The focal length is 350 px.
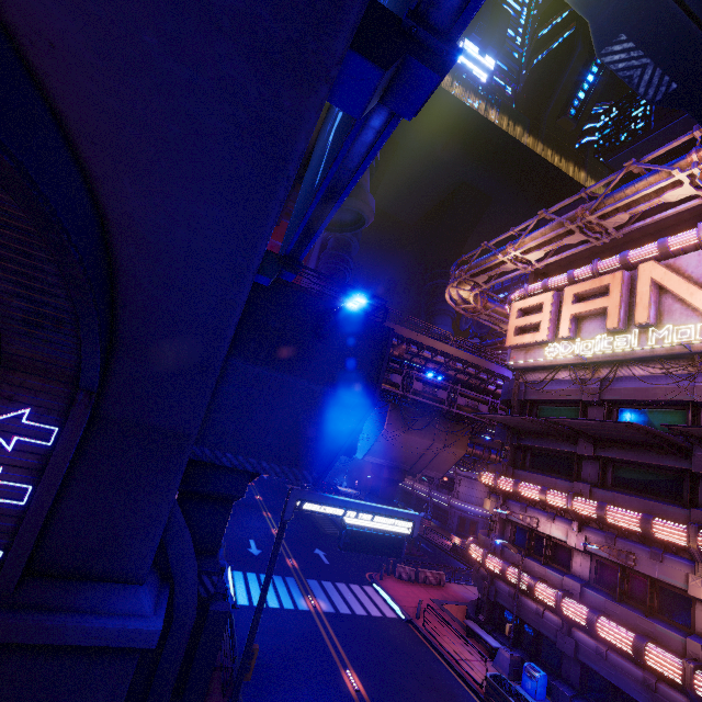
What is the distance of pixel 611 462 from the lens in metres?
18.2

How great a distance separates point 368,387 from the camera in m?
11.7

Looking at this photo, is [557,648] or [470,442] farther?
[470,442]

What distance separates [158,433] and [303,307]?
5457mm

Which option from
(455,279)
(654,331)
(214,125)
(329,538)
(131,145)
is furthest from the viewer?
(329,538)

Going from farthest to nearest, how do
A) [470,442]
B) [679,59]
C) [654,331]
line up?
1. [470,442]
2. [654,331]
3. [679,59]

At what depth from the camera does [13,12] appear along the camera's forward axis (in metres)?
2.74

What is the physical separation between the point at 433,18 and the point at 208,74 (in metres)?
1.80

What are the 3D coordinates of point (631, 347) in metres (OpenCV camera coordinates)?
(14.06, -0.19, 17.61)

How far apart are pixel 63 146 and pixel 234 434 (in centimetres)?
948

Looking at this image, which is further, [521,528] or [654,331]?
[521,528]

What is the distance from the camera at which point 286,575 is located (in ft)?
75.2

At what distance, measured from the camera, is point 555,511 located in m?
19.5

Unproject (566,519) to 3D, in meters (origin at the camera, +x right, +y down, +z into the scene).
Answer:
(11.60, 9.06, 18.89)

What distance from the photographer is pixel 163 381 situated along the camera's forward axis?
9188mm

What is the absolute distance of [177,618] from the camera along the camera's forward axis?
34.1 ft

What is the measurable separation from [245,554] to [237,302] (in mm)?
23351

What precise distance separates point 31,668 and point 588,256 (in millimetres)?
33447

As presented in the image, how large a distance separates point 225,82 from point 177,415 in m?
8.66

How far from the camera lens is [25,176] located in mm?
3746

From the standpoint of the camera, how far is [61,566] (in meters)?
8.45

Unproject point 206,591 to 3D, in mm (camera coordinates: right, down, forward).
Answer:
(-5079, 8478, 12359)

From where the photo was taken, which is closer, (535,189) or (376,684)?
(376,684)
